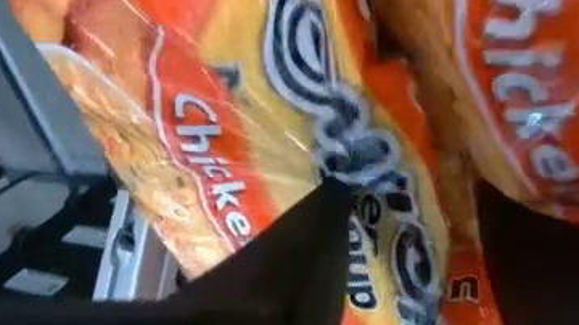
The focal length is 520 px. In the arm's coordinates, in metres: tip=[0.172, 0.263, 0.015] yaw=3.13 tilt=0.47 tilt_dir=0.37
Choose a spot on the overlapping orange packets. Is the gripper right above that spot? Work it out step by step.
Overlapping orange packets: pixel (394, 164)
Going straight down, the gripper lands at: (419, 198)
Error right in the image ≈ 0.001 m
Error up in the image ≈ 0.019 m
Image right, in the arm's axes = (cos(yaw), sin(yaw)) = (cos(3.13), sin(3.13)) = (-1.000, 0.012)
Image up, in the arm's axes = (-sin(yaw), cos(yaw)) = (-0.012, -1.000)
Move = error right × image right + error up × image up = 0.001 × (-1.000, 0.012) + 0.019 × (-0.012, -1.000) = (-0.001, -0.019) m
Target = tip + move = (0.172, 0.263) + (-0.001, -0.019) = (0.171, 0.244) m
Distance to move = √((-0.001)² + (-0.019)²) = 0.019 m
Lined up (within 0.02 m)? 0.019 < 0.02, so yes
